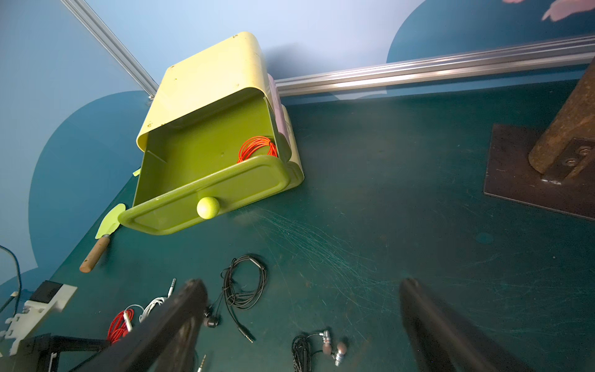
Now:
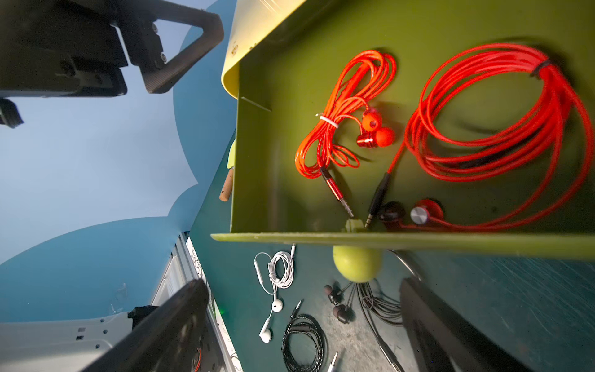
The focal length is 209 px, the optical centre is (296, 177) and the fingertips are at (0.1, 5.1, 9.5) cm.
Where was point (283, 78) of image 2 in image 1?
[177, 146]
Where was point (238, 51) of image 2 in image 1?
[152, 125]
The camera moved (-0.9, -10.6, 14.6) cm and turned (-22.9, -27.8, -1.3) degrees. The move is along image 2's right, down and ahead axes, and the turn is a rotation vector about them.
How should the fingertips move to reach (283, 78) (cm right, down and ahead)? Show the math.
In image 1: (177, 146)
Lens distortion: small, but non-square pixels can throw off triangulation
Estimated depth ~ 18.8 cm
Right of the camera ~ -1.2 cm
Down from the camera ~ -8.3 cm
From the fingertips = (right, down, depth) - fingertips = (-1.2, -8.3, 18.8) - (0.1, 5.1, 9.5) = (-1.3, -13.4, 9.3) cm
If I closed now, would that point be between the fingertips? no
